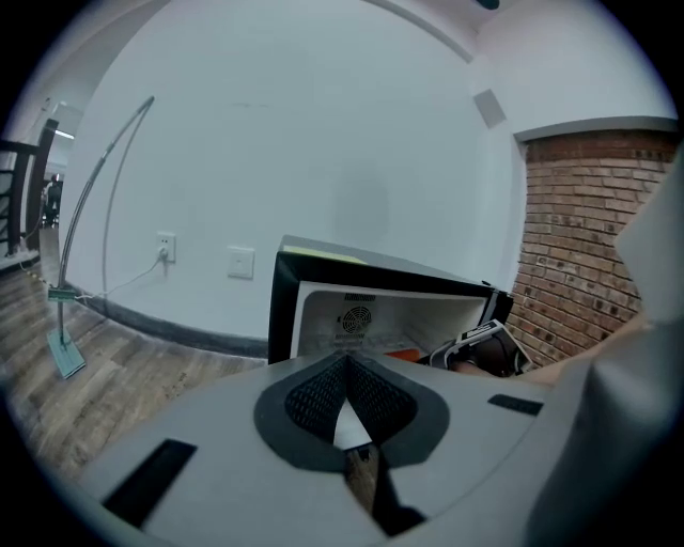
Give a pixel on the fridge, and its distance along the optical axis in centimeters. Don't guess: give "n/a" if it isn't shown. (374,315), 43 cm
Report the depth value at the point at (437,253). A rough figure will do. 66 cm.
